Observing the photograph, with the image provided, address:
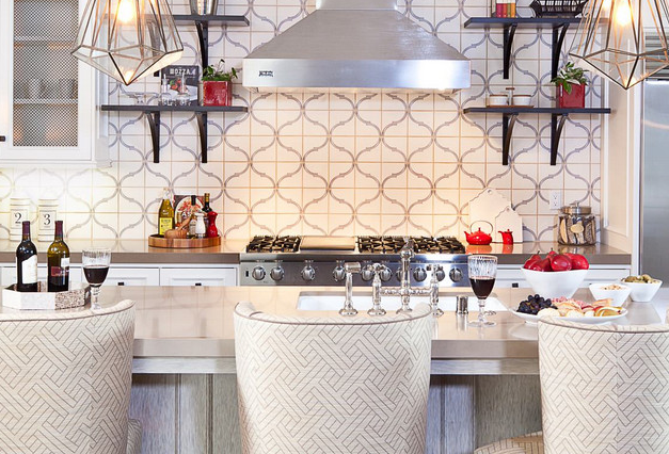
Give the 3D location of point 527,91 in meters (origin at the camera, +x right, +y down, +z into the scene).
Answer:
(0.98, -0.69, 5.49)

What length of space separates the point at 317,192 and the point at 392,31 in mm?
1012

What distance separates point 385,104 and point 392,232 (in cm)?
65

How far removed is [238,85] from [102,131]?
0.72 meters

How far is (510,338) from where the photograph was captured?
2742mm

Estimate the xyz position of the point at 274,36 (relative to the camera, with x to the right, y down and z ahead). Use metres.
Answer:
(-0.29, -0.92, 5.22)

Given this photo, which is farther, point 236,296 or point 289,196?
point 289,196

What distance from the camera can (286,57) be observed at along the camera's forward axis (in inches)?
184

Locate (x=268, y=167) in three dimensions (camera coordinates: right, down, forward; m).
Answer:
(-0.34, -0.30, 5.48)

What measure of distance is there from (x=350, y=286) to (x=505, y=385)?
55 centimetres

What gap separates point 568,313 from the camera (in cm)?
285

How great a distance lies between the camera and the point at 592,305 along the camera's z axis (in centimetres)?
294

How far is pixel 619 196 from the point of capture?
202 inches

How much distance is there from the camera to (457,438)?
9.94 feet

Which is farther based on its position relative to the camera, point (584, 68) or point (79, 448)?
point (584, 68)

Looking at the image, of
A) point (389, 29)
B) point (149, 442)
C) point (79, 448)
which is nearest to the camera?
point (79, 448)

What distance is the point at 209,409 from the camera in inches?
118

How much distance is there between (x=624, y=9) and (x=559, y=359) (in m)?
0.99

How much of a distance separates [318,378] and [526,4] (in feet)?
11.7

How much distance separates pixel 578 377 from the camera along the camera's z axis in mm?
2355

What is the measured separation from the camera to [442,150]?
549 centimetres

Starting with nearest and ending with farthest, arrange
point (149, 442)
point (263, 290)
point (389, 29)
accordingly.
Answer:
1. point (149, 442)
2. point (263, 290)
3. point (389, 29)

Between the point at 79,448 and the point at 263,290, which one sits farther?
the point at 263,290
